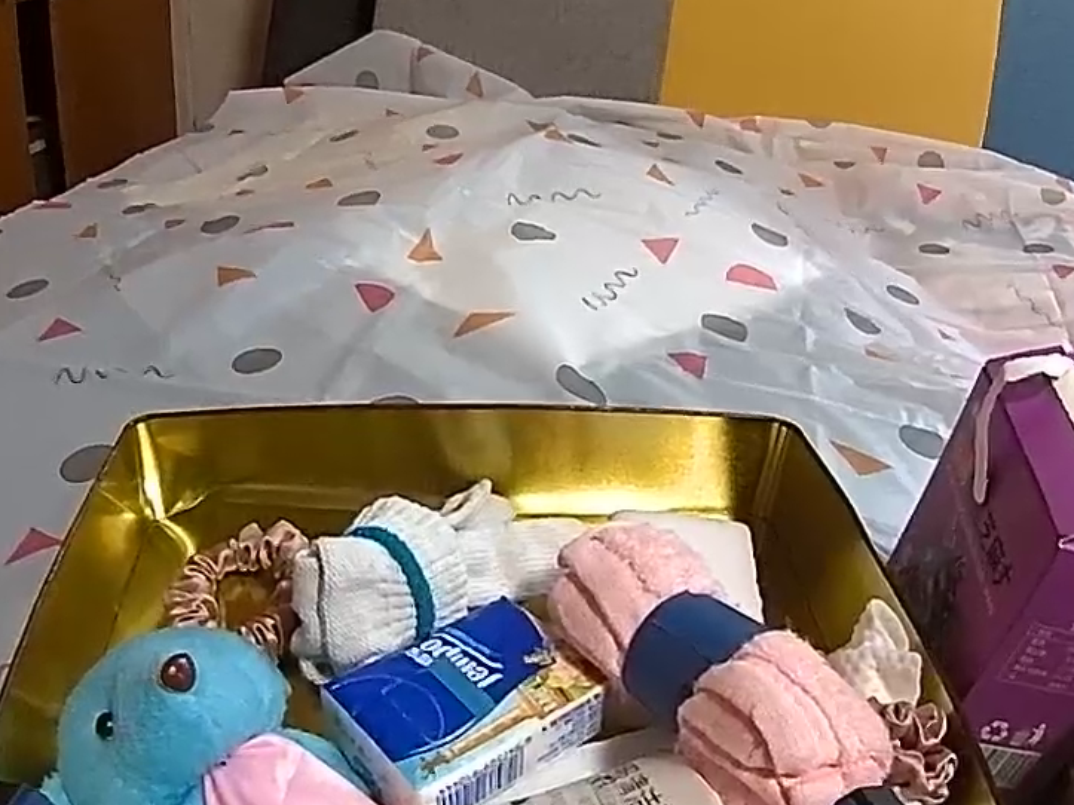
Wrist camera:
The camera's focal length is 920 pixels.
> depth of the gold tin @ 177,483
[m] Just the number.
0.383
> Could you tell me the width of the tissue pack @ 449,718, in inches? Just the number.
2.8
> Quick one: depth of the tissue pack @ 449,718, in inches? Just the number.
10.4
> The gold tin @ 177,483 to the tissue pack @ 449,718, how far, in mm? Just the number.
181
